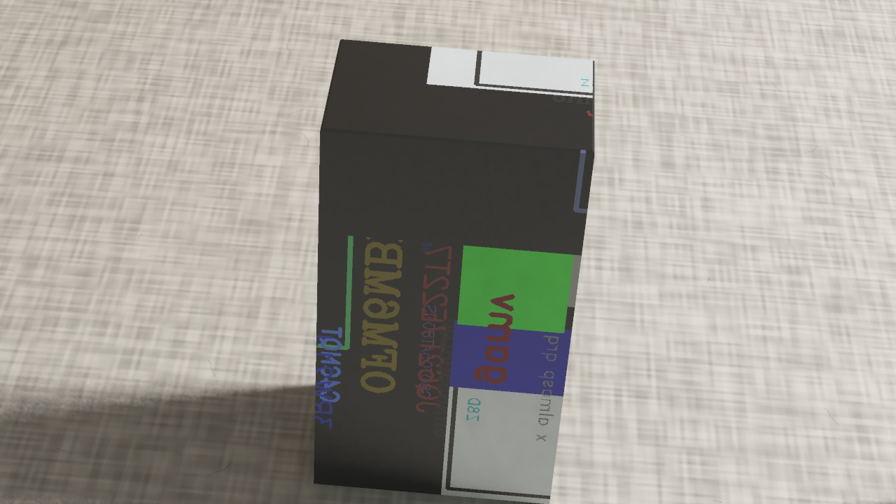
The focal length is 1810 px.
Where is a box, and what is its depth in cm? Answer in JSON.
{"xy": [448, 267], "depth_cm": 62.8}
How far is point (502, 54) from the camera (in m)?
0.641
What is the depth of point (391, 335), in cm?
64.8
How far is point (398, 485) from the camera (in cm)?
69.3
